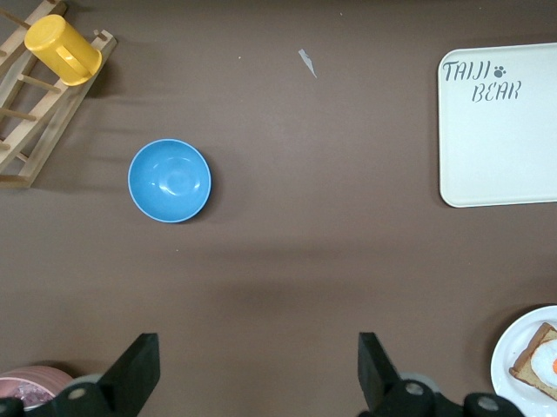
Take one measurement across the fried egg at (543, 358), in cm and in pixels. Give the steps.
Real size: about 6.7 cm
Edges: (543, 343), (543, 382)
Apparent size = 382 - 343 = 39 px
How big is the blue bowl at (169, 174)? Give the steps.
Real size: about 13.2 cm
Edges: (128, 180), (211, 180)
Apparent size = 211 - 128 = 83 px
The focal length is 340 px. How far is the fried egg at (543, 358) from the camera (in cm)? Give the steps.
Distance from the camera = focal length * real size / apparent size = 340 * 6.7 / 39 = 58.4 cm
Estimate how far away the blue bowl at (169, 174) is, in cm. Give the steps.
Distance from the camera = focal length * real size / apparent size = 340 * 13.2 / 83 = 54.1 cm
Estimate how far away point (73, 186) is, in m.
0.598
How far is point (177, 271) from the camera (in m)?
0.609
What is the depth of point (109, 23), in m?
0.570
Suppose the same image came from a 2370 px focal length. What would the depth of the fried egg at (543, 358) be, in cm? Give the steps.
Distance from the camera = focal length * real size / apparent size = 2370 * 6.7 / 39 = 407.2 cm
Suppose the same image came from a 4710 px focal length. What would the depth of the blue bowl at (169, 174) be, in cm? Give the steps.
Distance from the camera = focal length * real size / apparent size = 4710 * 13.2 / 83 = 749.1 cm
